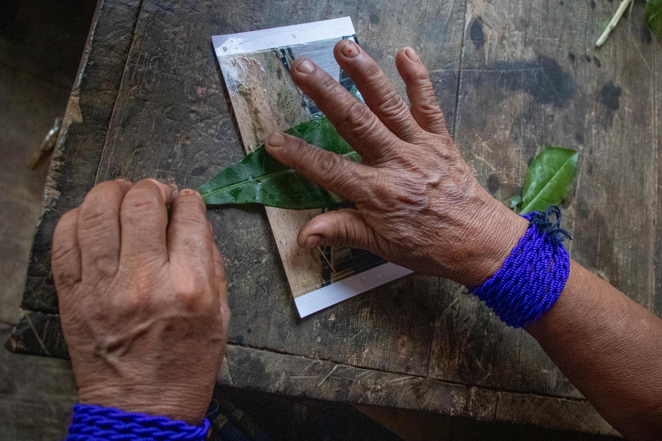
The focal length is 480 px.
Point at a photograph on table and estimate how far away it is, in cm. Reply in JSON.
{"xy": [281, 112], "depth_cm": 26.9}
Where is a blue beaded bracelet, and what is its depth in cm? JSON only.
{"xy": [530, 273], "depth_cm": 24.8}
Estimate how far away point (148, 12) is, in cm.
26.2
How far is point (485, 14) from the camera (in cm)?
31.2
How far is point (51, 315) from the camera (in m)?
0.24
